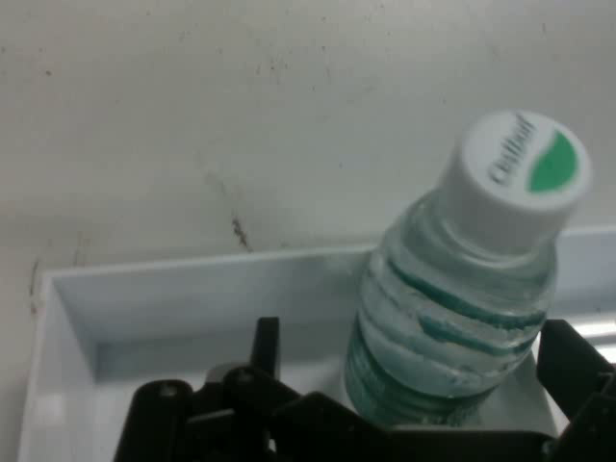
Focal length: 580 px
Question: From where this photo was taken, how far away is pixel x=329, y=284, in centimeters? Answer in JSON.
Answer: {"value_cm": 28.7}

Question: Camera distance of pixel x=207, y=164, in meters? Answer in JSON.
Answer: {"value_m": 0.381}

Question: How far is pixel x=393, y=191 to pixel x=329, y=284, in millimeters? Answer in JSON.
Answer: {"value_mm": 112}

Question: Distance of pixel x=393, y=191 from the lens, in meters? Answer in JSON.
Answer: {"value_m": 0.375}

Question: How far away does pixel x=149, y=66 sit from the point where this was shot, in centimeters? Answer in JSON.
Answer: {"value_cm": 42.9}

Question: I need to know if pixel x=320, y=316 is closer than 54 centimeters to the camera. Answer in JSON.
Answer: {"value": true}

